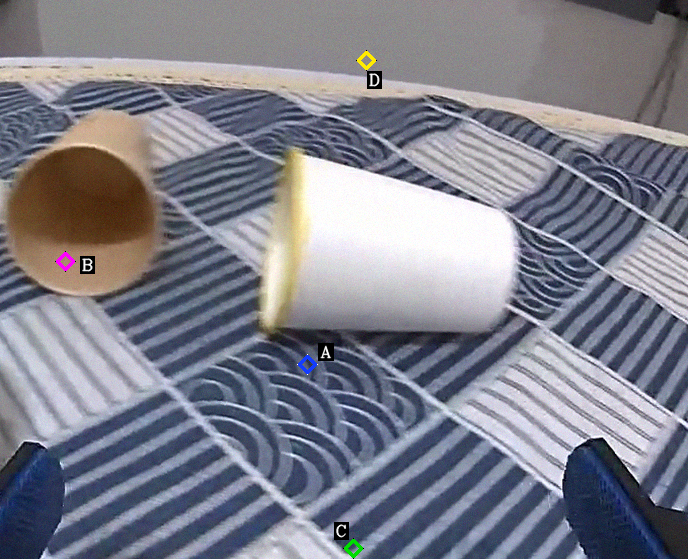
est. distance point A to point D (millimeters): 912
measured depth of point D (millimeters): 1052
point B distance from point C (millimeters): 181
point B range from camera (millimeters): 266
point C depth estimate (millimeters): 182
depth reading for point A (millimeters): 244
